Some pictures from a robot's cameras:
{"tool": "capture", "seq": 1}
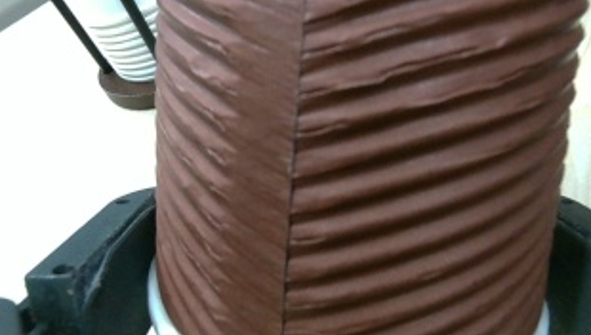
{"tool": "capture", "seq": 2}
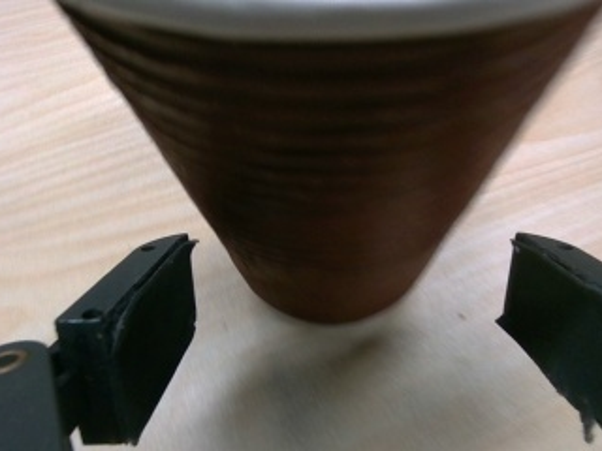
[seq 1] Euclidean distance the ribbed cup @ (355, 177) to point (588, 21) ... 24 cm
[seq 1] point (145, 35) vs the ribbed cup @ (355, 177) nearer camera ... the ribbed cup @ (355, 177)
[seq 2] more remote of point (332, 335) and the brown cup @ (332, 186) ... point (332, 335)
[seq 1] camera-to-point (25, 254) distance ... 21 cm
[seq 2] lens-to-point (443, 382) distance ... 12 cm
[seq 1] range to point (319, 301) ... 5 cm
